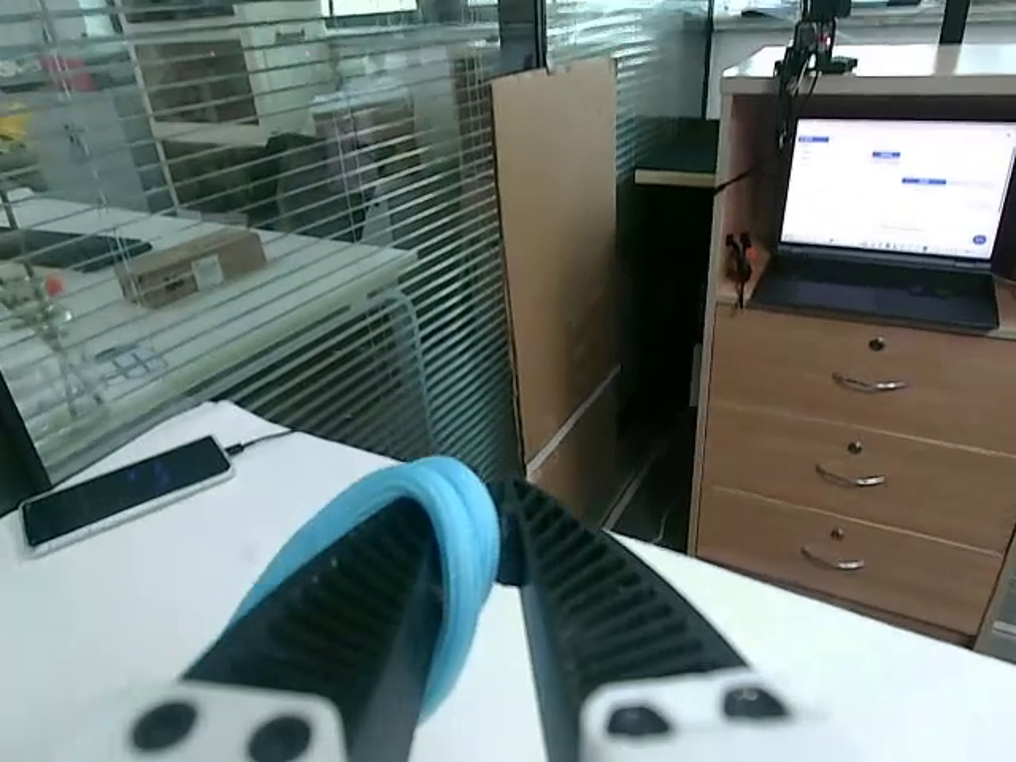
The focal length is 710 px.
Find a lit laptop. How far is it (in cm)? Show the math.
Pixel: (896, 205)
Edge pixels: (874, 317), (895, 121)
Apparent size = √((895 - 874)² + (317 - 121)²) = 197 px
Actual size ≈ 31.4 cm
Depth = focal length · actual size / apparent size = 710 · 31.4 / 197 = 113.2 cm
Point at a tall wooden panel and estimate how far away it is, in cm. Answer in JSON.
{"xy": [558, 256], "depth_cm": 133.2}
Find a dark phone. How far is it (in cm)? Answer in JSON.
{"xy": [129, 486], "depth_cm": 63.9}
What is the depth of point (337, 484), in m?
0.633
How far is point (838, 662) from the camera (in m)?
0.441
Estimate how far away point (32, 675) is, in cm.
46.7
